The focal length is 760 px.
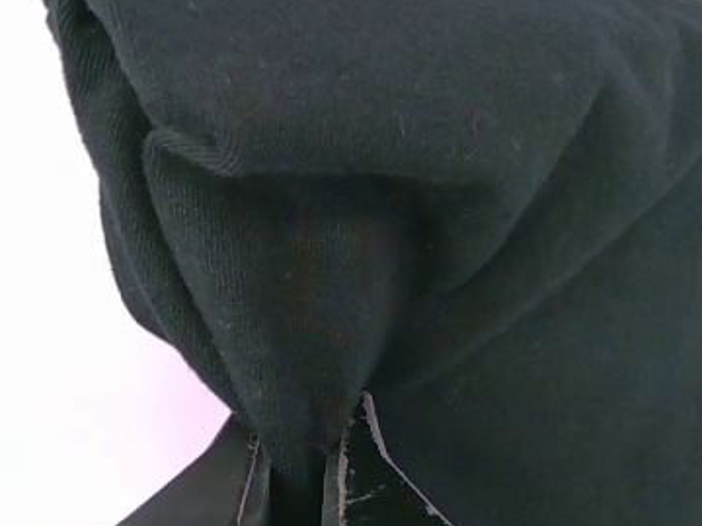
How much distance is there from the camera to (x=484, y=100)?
0.114 m

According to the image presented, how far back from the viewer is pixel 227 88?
0.318 feet

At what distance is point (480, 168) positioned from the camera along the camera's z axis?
0.369 ft

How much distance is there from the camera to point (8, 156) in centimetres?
34.3

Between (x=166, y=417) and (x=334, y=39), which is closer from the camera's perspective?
(x=334, y=39)

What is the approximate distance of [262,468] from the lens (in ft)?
0.324

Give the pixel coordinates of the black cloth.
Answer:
(535, 193)

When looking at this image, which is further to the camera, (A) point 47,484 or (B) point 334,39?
(A) point 47,484

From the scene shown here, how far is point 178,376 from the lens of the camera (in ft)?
1.309

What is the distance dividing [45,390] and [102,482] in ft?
0.169

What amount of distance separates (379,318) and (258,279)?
0.077 feet

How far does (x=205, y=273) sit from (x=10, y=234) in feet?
0.891

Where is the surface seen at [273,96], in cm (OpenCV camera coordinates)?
(-1.0, -2.1, 9.8)

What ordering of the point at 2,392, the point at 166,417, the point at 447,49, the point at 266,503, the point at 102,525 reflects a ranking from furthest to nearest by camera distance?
1. the point at 166,417
2. the point at 102,525
3. the point at 2,392
4. the point at 447,49
5. the point at 266,503

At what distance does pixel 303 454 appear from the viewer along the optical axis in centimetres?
10.2

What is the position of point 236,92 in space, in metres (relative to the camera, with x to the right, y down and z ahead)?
(-0.014, -0.022, 0.097)

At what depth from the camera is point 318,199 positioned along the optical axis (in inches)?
4.11

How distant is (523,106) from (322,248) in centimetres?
4.0
